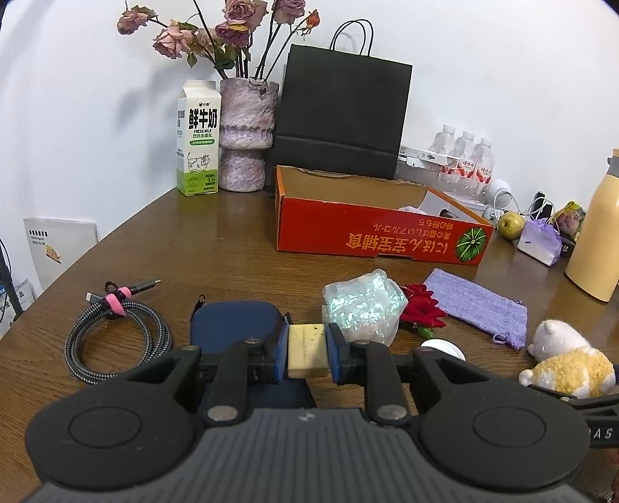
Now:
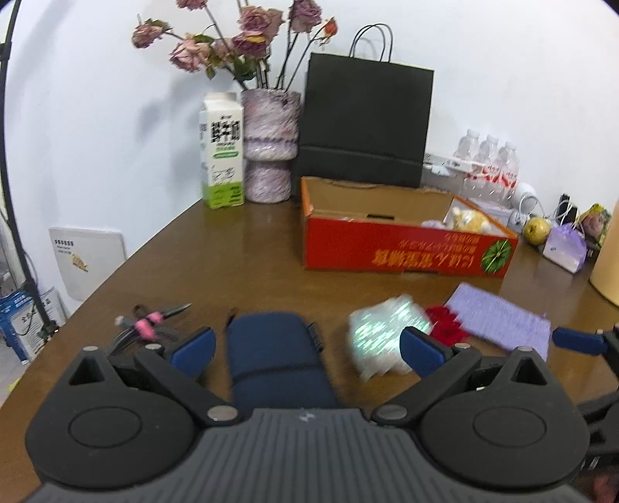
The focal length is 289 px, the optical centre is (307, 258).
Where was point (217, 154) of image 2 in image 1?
[193, 141]
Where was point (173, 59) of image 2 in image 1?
[156, 45]
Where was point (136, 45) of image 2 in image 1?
[121, 31]
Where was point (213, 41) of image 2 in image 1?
[196, 30]
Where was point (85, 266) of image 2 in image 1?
[58, 258]
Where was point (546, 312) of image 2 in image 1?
[521, 299]
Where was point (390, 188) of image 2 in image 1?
[364, 178]
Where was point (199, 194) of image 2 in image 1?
[173, 182]
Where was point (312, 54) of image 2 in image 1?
[293, 46]
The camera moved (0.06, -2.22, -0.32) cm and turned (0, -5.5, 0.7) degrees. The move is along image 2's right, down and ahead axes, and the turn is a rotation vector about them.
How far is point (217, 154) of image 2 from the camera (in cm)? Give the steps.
In image 1: (193, 141)
Lens distortion: too large to triangulate
Depth ~ 51.3 cm
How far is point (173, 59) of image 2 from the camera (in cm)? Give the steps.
In image 1: (156, 45)
Lens distortion: too large to triangulate
Depth ~ 37.0 cm
